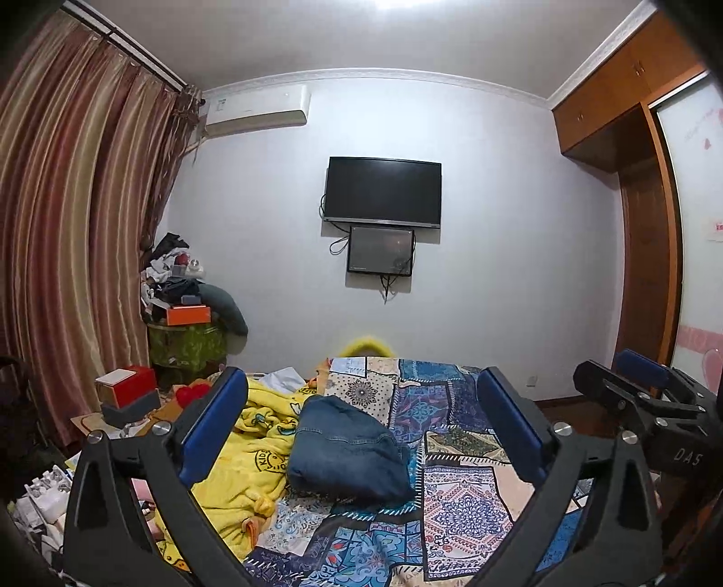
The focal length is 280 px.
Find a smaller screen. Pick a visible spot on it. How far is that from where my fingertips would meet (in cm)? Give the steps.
Where the fingertips would meet: at (362, 365), depth ≈ 13.1 cm
Smaller screen: at (381, 249), depth ≈ 171.6 cm
Ahead = object depth − fingertip depth = 171.6 − 13.1 = 158.5 cm
Right of the fingertips ≈ 11.5 cm
Down from the fingertips ≈ -30.5 cm
Total distance = √(ahead² + right² + down²) = √(158.5² + 11.5² + (-30.5)²) = 161.8 cm
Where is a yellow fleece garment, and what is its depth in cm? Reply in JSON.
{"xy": [253, 452], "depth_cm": 54.3}
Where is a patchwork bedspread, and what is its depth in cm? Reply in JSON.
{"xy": [457, 492], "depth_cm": 43.1}
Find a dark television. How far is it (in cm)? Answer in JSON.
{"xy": [383, 192], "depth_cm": 169.8}
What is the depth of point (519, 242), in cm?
173.1
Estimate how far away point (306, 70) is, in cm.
167.4
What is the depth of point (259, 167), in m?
1.790
